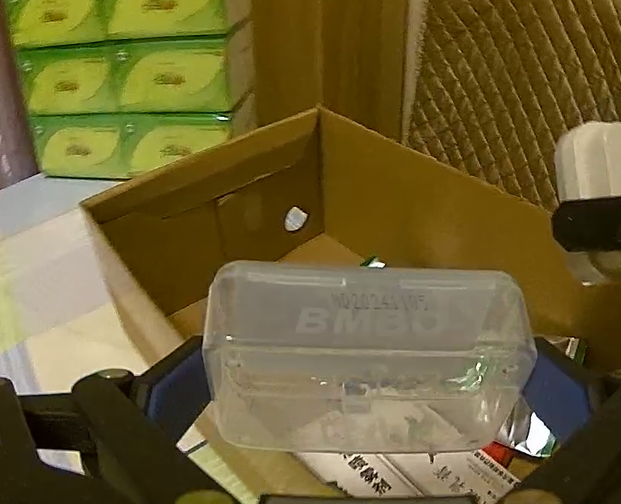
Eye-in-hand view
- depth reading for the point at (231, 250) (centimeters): 46
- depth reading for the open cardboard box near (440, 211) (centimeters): 39
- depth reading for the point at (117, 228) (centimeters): 38
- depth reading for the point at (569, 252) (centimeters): 18
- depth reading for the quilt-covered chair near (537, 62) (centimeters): 71
